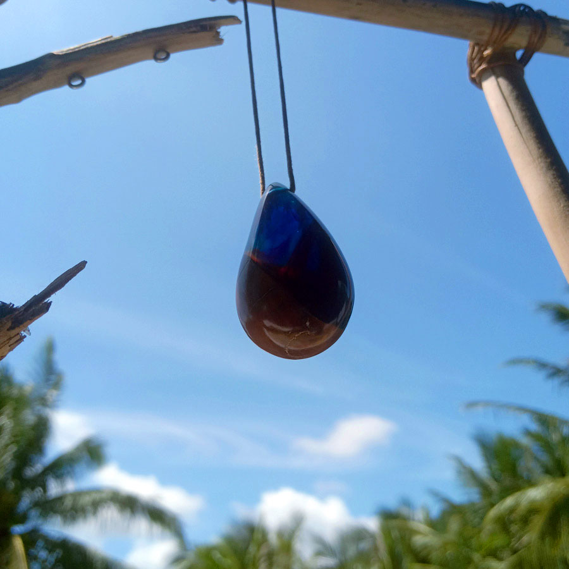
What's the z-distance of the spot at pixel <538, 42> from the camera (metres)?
0.420 metres

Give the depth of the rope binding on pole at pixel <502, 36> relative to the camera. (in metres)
0.414 metres

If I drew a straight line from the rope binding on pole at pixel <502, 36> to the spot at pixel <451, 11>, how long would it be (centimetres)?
3.0 centimetres

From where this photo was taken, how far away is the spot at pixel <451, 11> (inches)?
16.0 inches

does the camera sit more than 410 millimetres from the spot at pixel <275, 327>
no

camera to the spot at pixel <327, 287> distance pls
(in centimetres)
31.9 centimetres

